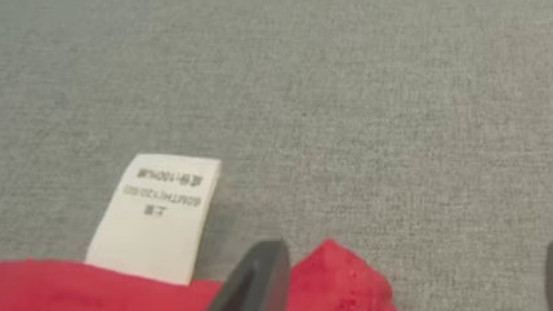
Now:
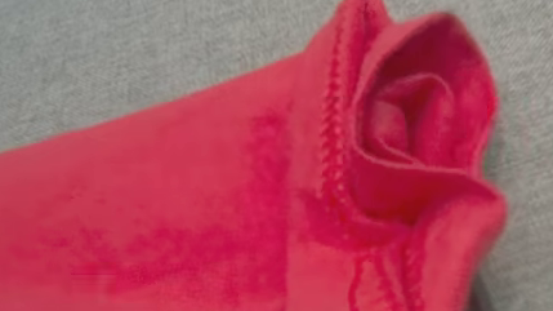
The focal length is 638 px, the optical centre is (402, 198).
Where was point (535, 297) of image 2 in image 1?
out of view
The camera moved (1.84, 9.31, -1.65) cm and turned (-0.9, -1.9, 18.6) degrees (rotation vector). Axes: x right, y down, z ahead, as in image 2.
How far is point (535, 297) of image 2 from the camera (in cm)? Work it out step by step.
In image 1: out of view, so can't triangulate
Estimated depth ≈ 9.3 cm
